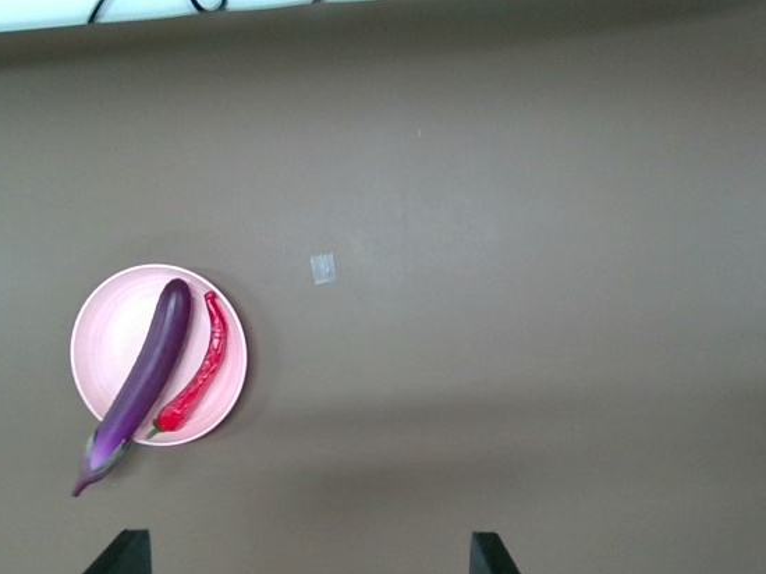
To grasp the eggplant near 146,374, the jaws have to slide left.
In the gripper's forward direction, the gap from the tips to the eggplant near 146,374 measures 39.4 centimeters.
